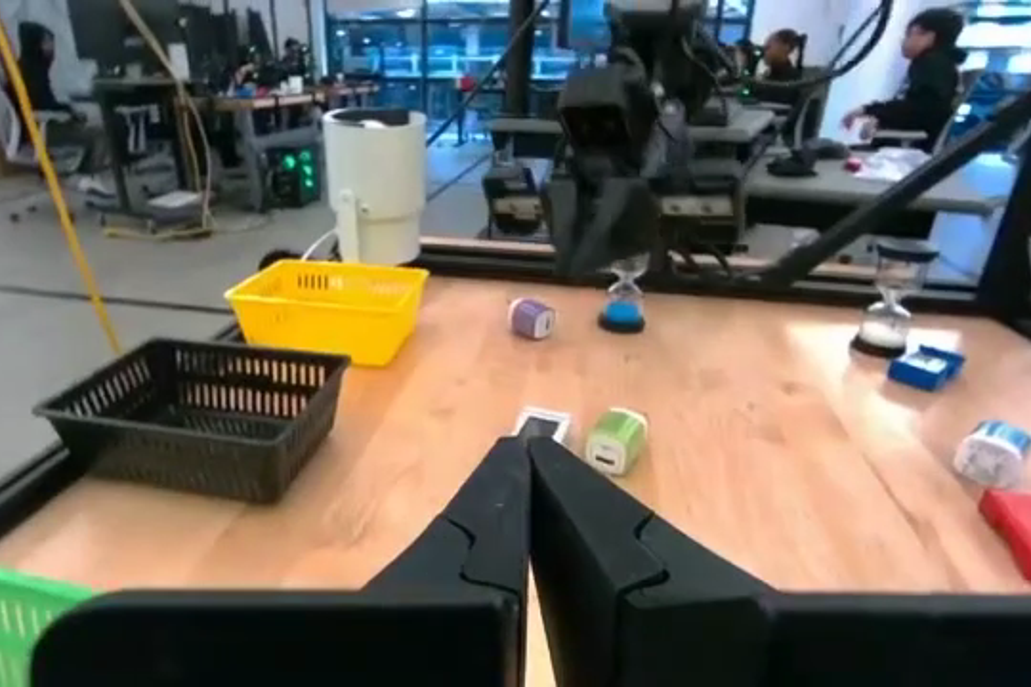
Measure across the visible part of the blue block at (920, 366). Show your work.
True size ≈ 5.2 cm
Opposite edges: (894, 360), (957, 375)
Apparent size = √((957 − 894)² + (375 − 360)²) = 65 px
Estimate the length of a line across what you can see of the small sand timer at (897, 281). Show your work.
True size ≈ 10.1 cm
Opposite edges: (881, 355), (907, 241)
Apparent size = √((907 − 881)² + (355 − 241)²) = 117 px
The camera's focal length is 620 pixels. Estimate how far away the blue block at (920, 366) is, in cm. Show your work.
Distance = focal length × true size ÷ apparent size = 620 × 5.2 ÷ 65 = 49.6 cm
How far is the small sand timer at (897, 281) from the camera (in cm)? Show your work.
Distance = focal length × true size ÷ apparent size = 620 × 10.1 ÷ 117 = 53.5 cm
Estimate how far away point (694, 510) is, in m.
0.359
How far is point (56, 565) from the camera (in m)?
0.312
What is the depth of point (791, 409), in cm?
46.8
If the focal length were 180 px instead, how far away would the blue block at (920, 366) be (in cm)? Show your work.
Distance = focal length × true size ÷ apparent size = 180 × 5.2 ÷ 65 = 14.4 cm
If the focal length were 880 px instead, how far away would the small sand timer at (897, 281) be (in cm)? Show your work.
Distance = focal length × true size ÷ apparent size = 880 × 10.1 ÷ 117 = 76.0 cm
